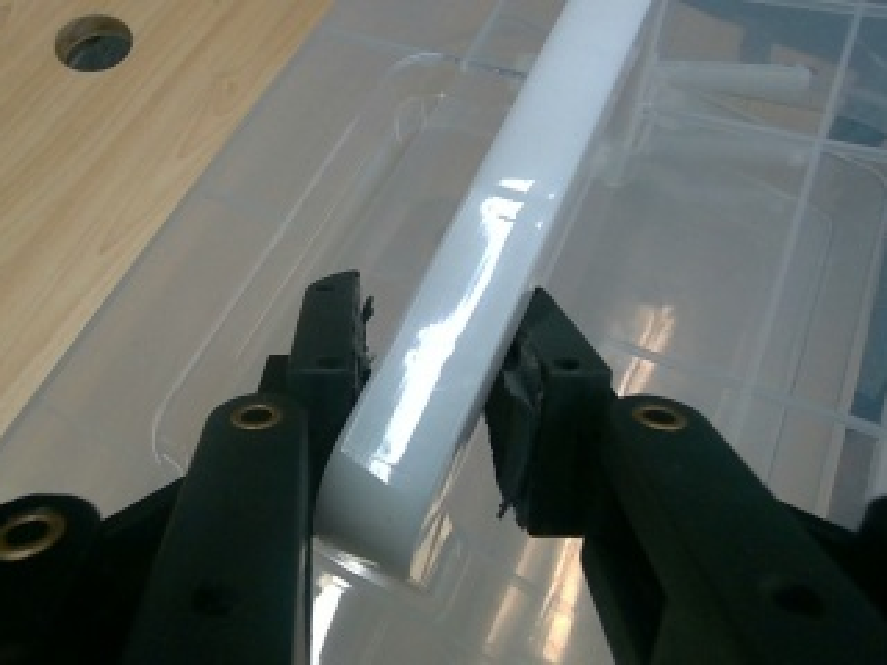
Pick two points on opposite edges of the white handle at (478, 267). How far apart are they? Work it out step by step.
Actual span ≈ 1.5 cm
Edges: (437, 250), (526, 288)
Apparent span = √((526 − 437)² + (288 − 250)²) = 97 px
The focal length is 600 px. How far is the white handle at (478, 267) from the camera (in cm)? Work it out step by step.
Distance from the camera = focal length × actual span ÷ apparent span = 600 × 1.5 ÷ 97 = 9.3 cm
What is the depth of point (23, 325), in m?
0.322
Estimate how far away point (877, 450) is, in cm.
32.4
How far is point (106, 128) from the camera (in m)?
0.370
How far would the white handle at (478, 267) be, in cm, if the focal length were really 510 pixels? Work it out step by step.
Distance from the camera = focal length × actual span ÷ apparent span = 510 × 1.5 ÷ 97 = 7.9 cm
